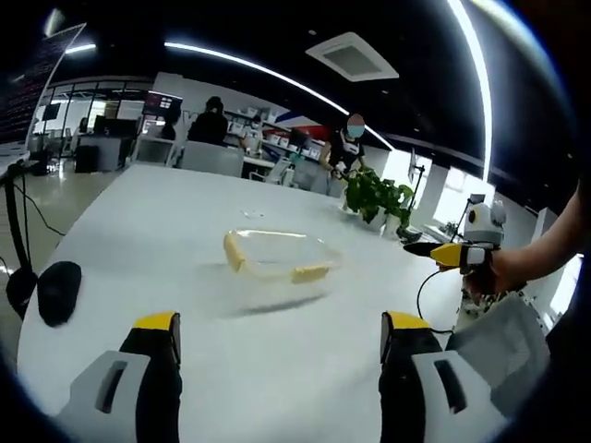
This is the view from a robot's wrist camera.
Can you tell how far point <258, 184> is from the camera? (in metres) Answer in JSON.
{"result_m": 1.119}

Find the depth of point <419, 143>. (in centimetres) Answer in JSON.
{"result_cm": 409.3}

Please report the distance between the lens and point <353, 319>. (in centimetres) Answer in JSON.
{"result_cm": 27.5}

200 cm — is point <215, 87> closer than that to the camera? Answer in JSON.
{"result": false}

